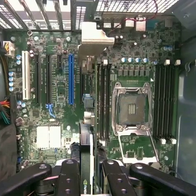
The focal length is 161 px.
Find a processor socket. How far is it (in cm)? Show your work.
Location: (132, 108)
Opposite edges: (131, 87), (131, 133)
Size in pixels = 133 - 87 = 46 px
Actual size ~ 8.7 cm
Depth = focal length * actual size / size in pixels = 161 * 8.7 / 46 = 30.4 cm
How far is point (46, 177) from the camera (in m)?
0.092
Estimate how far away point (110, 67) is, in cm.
29.1
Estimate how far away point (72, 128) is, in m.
0.306
